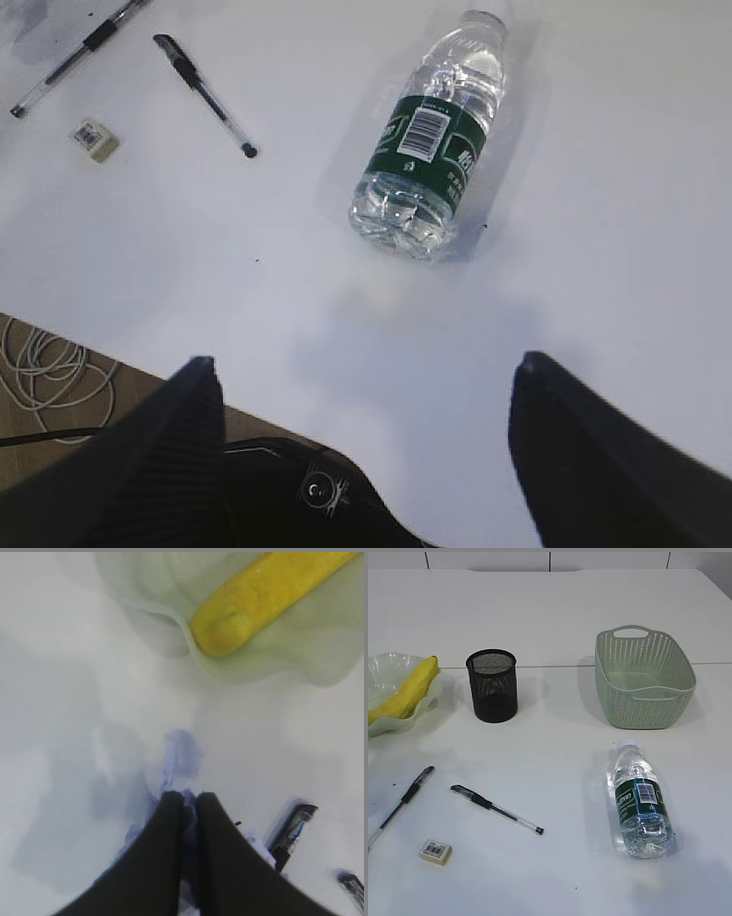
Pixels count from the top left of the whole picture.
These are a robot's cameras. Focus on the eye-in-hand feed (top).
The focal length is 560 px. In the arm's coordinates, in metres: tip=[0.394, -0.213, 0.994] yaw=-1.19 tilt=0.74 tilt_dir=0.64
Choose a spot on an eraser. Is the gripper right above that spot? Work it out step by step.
Eraser: at (96, 137)
Where the gripper would land: (441, 396)
Gap right in the image ≈ -0.257 m
Gap up in the image ≈ 0.199 m
Image right, in the arm's axes = (cos(yaw), sin(yaw)) = (cos(-1.19), sin(-1.19)) = (0.372, -0.928)
Image up, in the arm's axes = (-sin(yaw), cos(yaw)) = (0.928, 0.372)
Move = gap right · image right + gap up · image up = -0.257 · (0.372, -0.928) + 0.199 · (0.928, 0.372) = (0.089, 0.313) m
Target = tip + move = (0.394, -0.213) + (0.089, 0.313) = (0.483, 0.100) m
Distance to move = √(0.089² + 0.313²) = 0.325 m
Lined up (within 0.02 m)? 0.325 ≥ 0.02, so no
